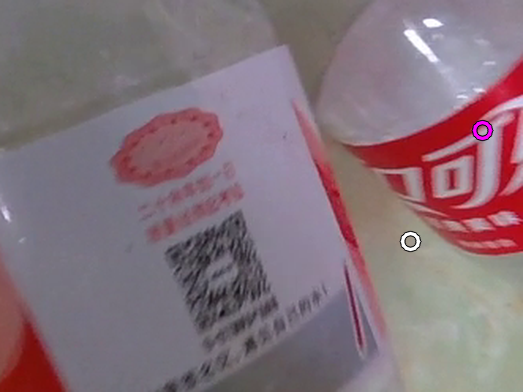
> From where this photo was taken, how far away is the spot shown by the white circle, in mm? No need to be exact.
Roughly 184 mm.
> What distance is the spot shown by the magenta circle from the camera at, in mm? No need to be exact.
Somewhere near 120 mm.
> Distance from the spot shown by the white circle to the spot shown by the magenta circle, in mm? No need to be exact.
Roughly 68 mm in a straight line.
